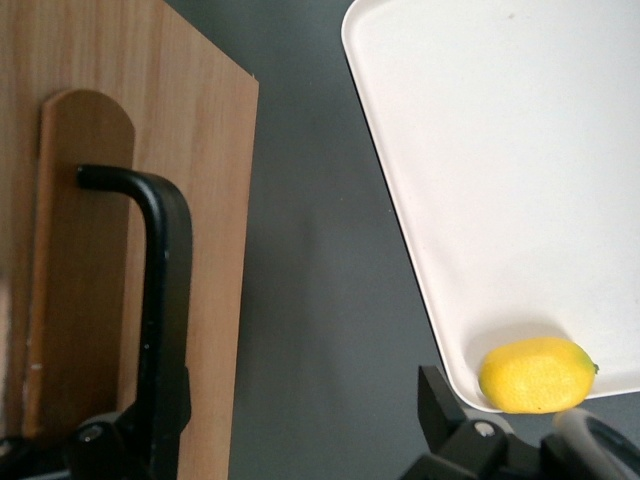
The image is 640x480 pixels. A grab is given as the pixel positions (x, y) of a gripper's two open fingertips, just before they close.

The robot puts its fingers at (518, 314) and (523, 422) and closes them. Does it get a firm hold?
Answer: Yes

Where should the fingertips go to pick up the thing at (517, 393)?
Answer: [[473, 361], [599, 377]]

